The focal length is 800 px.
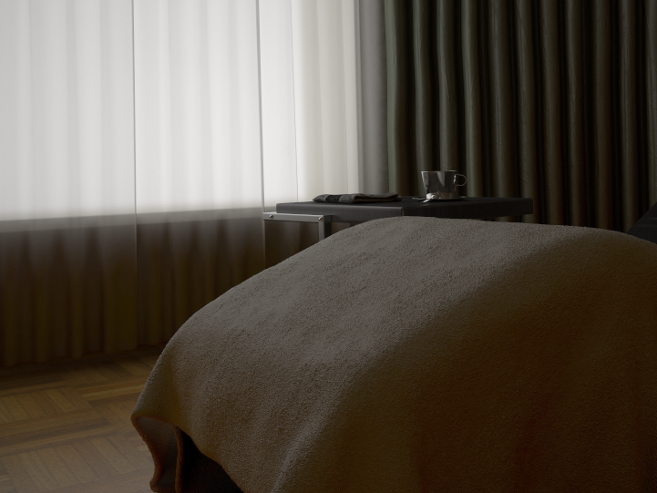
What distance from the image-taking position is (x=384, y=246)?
1397mm

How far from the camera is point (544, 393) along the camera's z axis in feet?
3.65

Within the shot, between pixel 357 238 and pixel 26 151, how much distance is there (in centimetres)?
145

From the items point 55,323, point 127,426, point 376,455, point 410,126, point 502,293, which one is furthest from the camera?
point 410,126

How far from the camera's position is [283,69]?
9.59 ft

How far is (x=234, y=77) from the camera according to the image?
2.80m

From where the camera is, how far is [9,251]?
8.22 feet

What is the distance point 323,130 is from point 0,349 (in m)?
1.32

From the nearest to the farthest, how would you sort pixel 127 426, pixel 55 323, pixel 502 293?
pixel 502 293
pixel 127 426
pixel 55 323

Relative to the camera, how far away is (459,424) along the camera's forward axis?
3.42ft

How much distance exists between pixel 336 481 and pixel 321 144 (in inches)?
83.8

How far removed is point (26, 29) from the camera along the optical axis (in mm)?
2489

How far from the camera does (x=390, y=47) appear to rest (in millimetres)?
3048

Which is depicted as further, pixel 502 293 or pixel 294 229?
pixel 294 229

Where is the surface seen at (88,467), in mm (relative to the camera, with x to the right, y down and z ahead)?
(-500, 458, 1771)

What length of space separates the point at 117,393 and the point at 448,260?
1.41 metres

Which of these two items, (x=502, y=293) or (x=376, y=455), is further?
(x=502, y=293)

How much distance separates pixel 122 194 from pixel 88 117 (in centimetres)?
27

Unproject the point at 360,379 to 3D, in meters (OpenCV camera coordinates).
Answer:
(0.04, 0.16, 1.00)

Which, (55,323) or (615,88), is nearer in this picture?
(55,323)

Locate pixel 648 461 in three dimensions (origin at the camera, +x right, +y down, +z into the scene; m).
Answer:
(0.47, 0.31, 1.19)

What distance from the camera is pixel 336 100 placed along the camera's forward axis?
9.96 ft

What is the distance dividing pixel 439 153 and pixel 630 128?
2.34 ft
